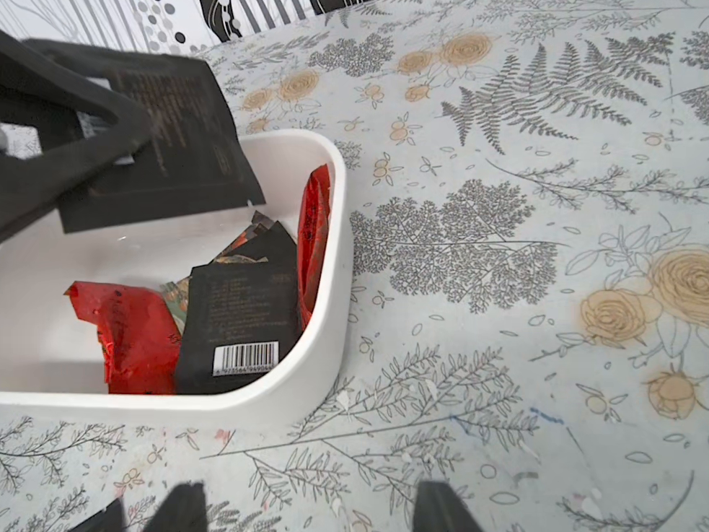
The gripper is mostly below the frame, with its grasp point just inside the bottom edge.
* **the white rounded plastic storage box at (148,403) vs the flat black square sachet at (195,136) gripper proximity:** The white rounded plastic storage box
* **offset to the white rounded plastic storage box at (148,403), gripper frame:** 0.072 m left; 0.070 m down; 0.096 m forward
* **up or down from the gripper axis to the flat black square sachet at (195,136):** Up
